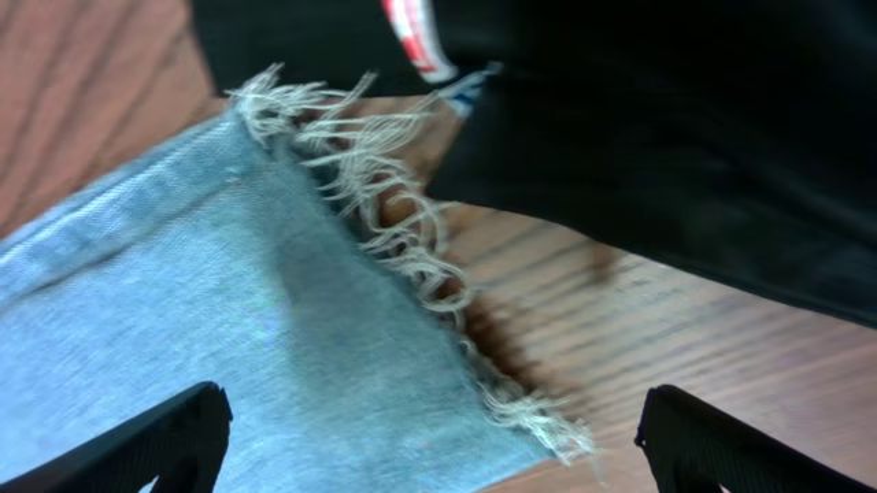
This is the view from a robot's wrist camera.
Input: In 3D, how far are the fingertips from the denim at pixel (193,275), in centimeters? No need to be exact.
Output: 9
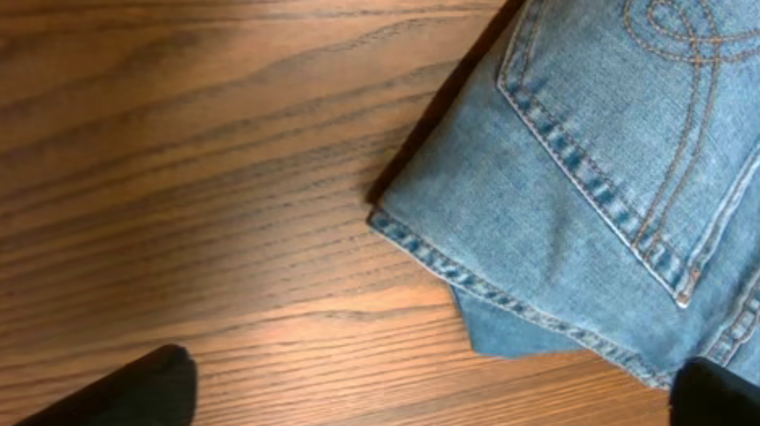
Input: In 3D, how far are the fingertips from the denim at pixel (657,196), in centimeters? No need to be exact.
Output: 14
